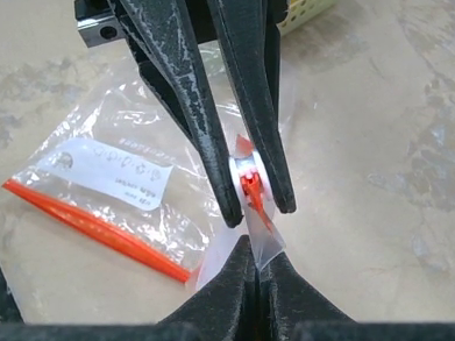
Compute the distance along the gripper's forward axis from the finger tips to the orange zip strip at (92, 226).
179 millimeters
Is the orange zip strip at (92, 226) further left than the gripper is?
Yep
